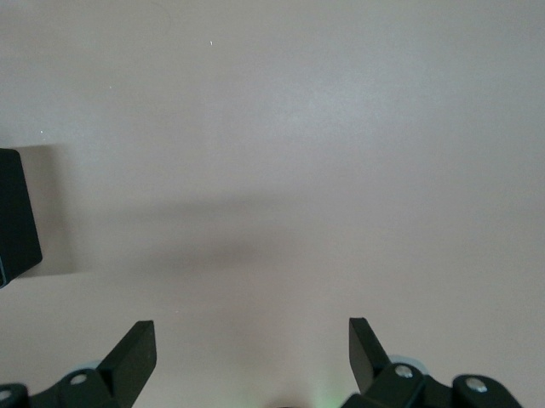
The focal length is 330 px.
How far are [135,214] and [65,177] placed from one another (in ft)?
0.487

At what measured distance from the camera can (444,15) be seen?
55.4 cm

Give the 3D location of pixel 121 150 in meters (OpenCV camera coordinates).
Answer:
(-0.285, -0.101, 0.609)

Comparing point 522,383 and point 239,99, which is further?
point 522,383

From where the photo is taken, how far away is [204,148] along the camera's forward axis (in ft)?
1.985

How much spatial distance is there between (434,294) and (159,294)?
0.544 metres

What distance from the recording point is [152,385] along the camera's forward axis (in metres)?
0.695

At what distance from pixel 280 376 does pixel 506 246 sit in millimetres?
515

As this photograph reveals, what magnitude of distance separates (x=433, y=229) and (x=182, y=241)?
0.480 meters

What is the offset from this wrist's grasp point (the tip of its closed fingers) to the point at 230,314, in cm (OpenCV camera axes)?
(-7.8, 15.9, 49.8)

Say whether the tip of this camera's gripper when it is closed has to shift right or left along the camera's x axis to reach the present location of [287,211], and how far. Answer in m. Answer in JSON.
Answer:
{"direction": "right", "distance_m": 0.035}

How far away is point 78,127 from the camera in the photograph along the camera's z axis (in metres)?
0.603

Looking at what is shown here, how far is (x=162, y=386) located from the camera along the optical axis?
69.5 centimetres

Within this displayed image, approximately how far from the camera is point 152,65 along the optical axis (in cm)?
58.1

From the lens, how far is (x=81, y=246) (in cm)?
64.4

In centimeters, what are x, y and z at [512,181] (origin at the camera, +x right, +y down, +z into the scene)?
(43.7, -4.4, 60.0)

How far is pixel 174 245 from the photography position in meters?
0.639

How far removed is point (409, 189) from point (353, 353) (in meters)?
0.525

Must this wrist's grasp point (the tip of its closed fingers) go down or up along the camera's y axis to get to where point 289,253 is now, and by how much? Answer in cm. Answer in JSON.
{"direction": "down", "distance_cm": 3.4}

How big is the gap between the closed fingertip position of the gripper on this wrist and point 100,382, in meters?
0.075

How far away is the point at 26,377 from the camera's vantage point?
0.699 metres

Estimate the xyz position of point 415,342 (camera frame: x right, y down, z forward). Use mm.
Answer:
(285, 277, 661)

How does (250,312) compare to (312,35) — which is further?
(250,312)

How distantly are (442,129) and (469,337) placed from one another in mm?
417
